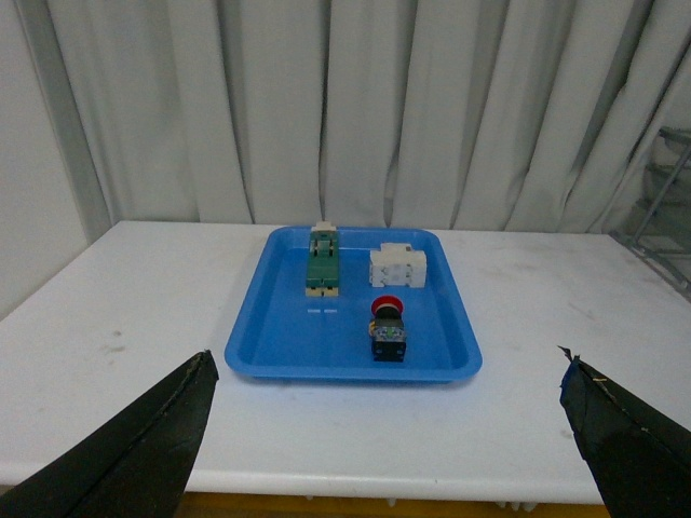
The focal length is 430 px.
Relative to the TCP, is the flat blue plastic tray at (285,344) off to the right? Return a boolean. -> false
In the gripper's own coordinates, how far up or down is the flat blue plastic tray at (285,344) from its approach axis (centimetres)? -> In the end effector's frame, the vertical correction needed to align with the flat blue plastic tray at (285,344) is 25.9 centimetres down.
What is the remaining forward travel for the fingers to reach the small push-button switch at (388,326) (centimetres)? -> It's 30.1 centimetres.
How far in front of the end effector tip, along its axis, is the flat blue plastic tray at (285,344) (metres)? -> 0.309 metres or so.
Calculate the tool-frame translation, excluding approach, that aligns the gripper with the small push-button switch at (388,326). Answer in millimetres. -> It's 39 millimetres to the right and 227 millimetres down.
